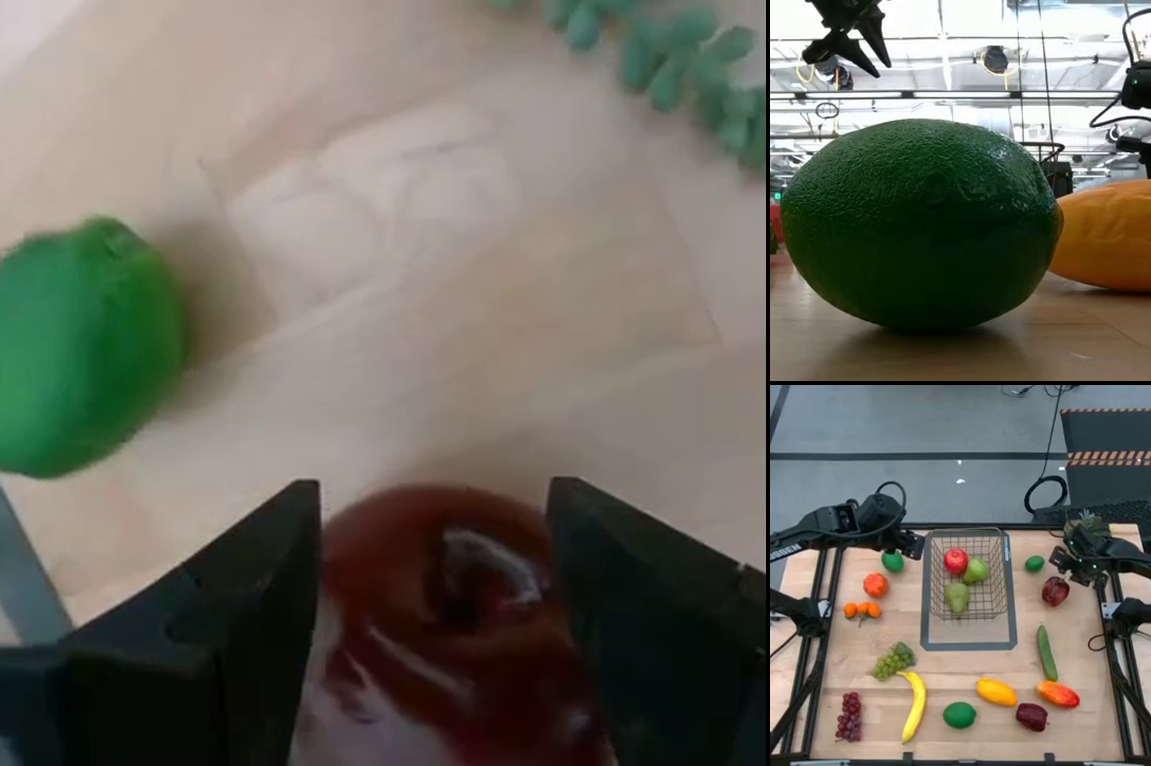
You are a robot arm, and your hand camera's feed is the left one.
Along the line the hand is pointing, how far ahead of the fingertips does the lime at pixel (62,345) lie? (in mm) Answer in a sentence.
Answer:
Along the gripper's pointing direction, the lime at pixel (62,345) lies ahead of the fingertips by 41 mm.
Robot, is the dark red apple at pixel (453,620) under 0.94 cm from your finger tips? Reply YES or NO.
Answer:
NO
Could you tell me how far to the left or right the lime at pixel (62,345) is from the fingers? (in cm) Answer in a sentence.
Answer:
The left/right gap between the gripper fingers and the lime at pixel (62,345) measures 7.4 cm to the left.
